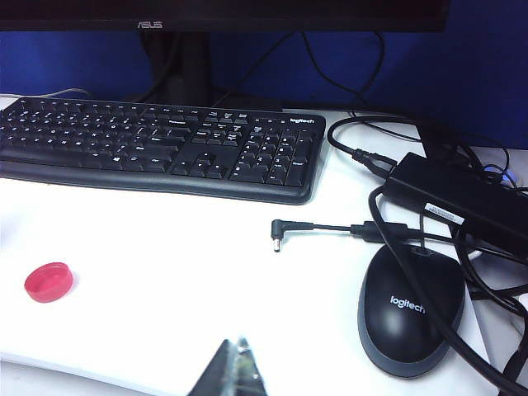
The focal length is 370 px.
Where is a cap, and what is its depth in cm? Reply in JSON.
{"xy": [48, 281], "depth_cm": 29.2}
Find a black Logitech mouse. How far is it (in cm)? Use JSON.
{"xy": [410, 308], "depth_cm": 22.7}
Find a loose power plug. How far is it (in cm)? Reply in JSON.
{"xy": [289, 228], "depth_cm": 33.4}
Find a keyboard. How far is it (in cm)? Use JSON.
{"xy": [157, 144], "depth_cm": 43.6}
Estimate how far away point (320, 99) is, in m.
0.608
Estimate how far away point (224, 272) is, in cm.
30.8
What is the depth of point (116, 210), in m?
0.379
